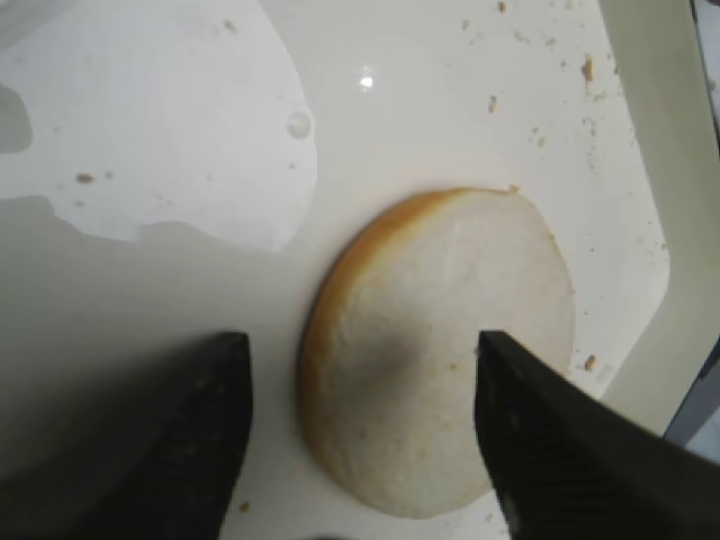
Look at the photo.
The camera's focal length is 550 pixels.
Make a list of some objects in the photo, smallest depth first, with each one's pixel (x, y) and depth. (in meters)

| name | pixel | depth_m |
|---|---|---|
| white tray | [188, 170] | 0.111 |
| round bread slice | [387, 383] | 0.138 |

